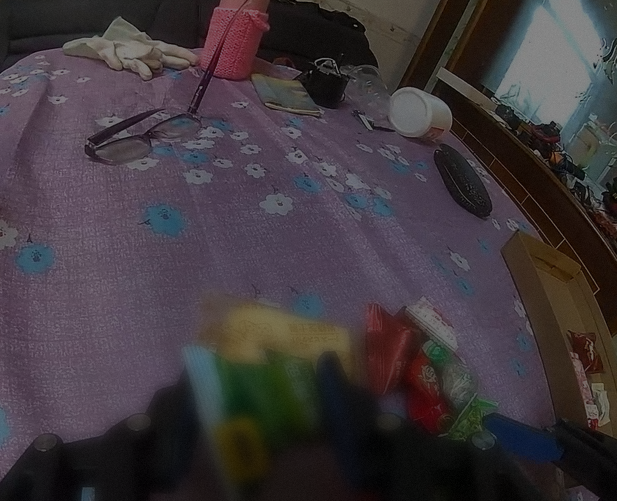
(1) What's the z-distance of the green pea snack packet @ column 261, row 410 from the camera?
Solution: 9.1 centimetres
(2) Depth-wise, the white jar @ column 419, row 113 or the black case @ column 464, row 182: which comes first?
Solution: the black case
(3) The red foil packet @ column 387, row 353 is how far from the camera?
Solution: 16.2 centimetres
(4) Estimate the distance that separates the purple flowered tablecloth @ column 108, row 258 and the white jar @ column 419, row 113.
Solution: 48.9 centimetres
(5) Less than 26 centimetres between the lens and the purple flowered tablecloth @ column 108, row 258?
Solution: yes
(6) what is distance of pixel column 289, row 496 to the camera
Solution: 11.3 centimetres
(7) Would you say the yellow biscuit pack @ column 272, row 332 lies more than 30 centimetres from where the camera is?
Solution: no
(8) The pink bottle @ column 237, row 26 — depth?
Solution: 36.3 centimetres
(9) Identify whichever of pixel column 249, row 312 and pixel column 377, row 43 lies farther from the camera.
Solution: pixel column 377, row 43
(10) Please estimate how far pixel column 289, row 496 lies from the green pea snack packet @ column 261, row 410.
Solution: 6.3 centimetres
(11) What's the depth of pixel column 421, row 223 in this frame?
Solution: 31.5 centimetres
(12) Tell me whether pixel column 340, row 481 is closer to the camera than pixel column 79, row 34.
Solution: yes
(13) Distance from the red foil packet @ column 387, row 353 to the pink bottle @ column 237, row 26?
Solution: 43.5 centimetres
